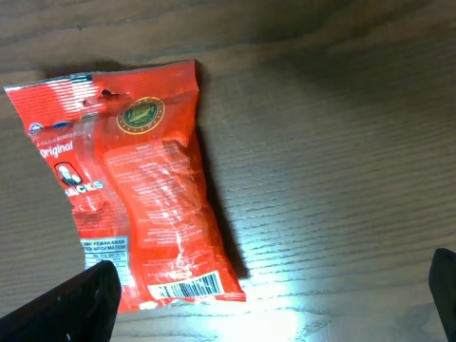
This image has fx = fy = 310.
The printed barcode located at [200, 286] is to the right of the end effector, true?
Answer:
No.
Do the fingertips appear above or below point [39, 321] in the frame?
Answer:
Above.
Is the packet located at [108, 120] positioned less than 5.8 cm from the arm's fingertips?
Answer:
No.
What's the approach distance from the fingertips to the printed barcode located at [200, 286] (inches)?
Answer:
Roughly 2.8 in.
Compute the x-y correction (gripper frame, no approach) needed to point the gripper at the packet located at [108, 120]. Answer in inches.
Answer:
Left by 3.7 in, up by 0.9 in.
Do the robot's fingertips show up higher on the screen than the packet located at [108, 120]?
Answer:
No.
